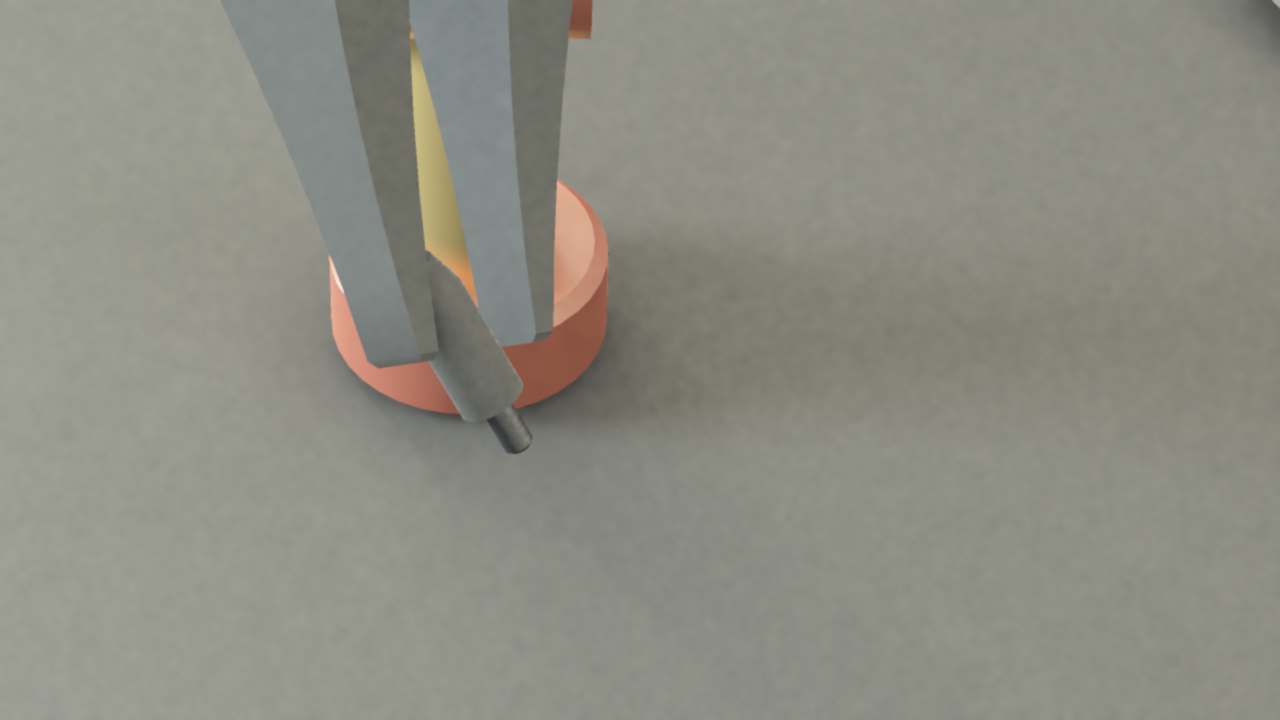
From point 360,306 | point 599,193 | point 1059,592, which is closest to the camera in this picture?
point 360,306

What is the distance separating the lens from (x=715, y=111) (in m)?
1.39

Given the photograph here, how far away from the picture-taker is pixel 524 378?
128.4 centimetres

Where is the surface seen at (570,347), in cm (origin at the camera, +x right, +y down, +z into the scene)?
(-2.0, -0.4, 128.8)

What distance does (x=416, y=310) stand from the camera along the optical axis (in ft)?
2.51

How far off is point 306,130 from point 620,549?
506mm

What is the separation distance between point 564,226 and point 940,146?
144 mm

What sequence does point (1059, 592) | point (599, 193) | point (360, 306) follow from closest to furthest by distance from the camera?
1. point (360, 306)
2. point (1059, 592)
3. point (599, 193)

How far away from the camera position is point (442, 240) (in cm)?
126.6

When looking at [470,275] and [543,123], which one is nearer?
[543,123]

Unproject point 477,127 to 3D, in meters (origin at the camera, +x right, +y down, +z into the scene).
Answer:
(-0.029, -0.041, 0.794)

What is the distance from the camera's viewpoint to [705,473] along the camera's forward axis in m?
1.28

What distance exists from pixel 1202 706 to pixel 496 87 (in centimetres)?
48.6

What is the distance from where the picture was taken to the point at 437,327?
775 mm

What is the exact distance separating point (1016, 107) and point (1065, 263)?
0.07m

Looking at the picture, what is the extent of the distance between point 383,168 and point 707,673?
48.3 centimetres

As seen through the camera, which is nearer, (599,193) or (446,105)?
(446,105)

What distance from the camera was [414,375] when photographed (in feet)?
4.20

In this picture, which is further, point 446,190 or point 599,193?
point 599,193

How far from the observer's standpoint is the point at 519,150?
0.79m

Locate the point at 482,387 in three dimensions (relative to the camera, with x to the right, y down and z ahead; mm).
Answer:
(-27, 5, 781)

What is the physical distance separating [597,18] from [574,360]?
0.556 ft

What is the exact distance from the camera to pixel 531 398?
1.29 metres
